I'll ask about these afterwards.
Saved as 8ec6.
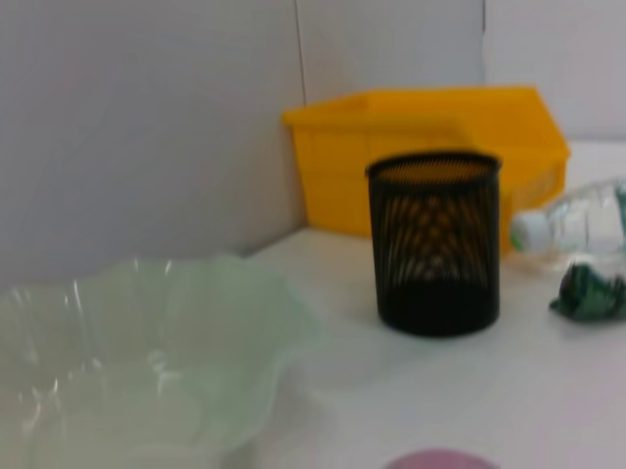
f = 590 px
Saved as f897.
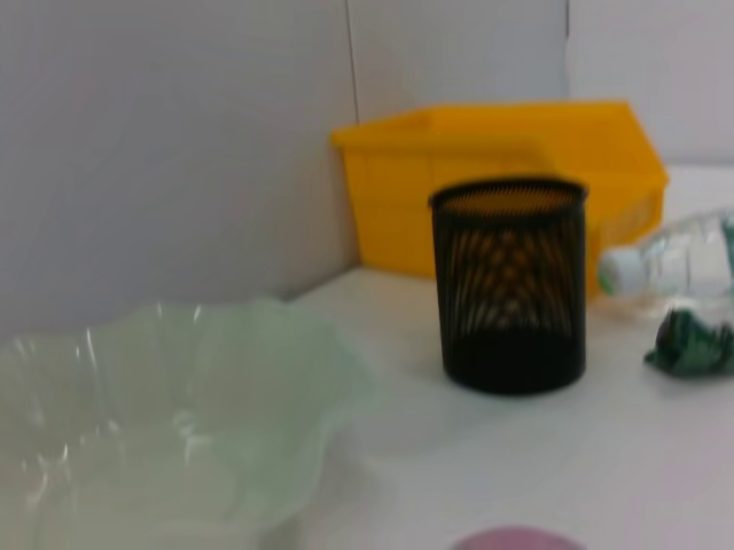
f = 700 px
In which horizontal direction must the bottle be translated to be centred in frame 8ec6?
left
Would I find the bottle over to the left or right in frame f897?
right
